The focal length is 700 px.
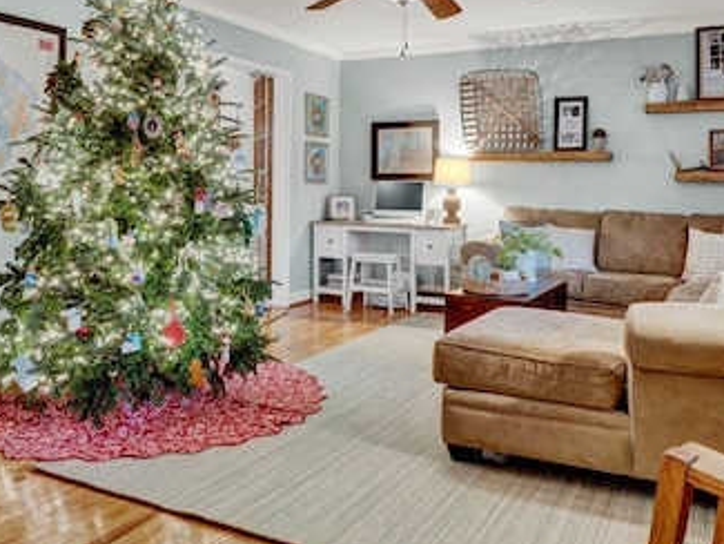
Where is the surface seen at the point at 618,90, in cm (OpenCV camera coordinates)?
(219, -156, 581)

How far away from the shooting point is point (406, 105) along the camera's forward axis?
6709 millimetres

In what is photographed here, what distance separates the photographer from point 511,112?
6189mm

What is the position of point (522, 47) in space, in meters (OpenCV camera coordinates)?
(1.45, -2.03, 6.11)

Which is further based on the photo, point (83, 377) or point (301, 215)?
point (301, 215)

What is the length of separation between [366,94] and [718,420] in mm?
5182

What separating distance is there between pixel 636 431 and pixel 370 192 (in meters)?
4.71

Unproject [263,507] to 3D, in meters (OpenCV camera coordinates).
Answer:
(-0.34, 0.80, 2.52)

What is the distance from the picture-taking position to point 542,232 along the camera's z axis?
5289 millimetres

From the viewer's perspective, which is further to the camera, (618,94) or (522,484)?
(618,94)

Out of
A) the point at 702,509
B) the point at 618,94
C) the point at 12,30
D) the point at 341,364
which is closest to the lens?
the point at 702,509

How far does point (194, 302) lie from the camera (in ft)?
10.6

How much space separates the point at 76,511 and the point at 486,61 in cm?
513

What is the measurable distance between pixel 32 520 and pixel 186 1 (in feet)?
12.2

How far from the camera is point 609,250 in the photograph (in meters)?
5.60

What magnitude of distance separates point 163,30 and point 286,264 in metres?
3.39

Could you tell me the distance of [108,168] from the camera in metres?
3.12

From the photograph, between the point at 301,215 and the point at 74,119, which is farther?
the point at 301,215

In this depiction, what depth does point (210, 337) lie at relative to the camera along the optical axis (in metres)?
3.31

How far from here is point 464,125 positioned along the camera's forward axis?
6.41 meters

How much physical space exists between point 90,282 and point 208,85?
3.52 feet

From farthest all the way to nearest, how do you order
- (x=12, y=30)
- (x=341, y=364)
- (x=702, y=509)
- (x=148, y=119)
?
(x=341, y=364) > (x=12, y=30) > (x=148, y=119) > (x=702, y=509)

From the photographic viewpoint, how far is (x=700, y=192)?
18.6 ft
